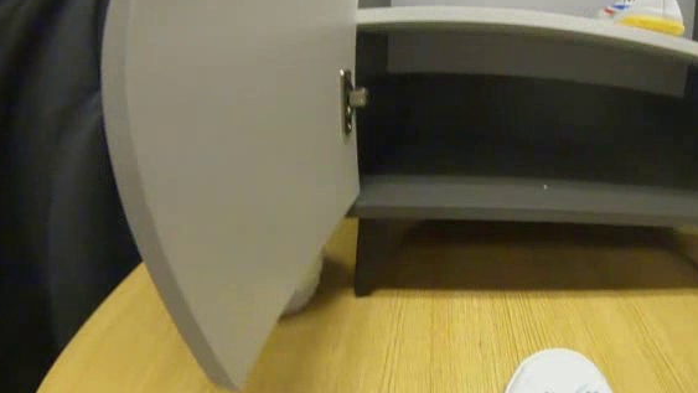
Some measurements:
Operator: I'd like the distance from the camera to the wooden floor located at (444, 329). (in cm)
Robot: About 35.6 centimeters.
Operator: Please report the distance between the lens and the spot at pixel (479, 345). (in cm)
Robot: About 32.6 centimeters.
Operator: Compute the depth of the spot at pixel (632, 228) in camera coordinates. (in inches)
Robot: About 18.9 inches.
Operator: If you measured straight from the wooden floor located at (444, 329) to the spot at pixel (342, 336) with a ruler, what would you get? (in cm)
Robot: About 10.2 centimeters.
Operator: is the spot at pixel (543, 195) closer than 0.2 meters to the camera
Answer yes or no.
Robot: No.
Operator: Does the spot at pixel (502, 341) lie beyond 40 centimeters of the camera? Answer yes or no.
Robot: No.
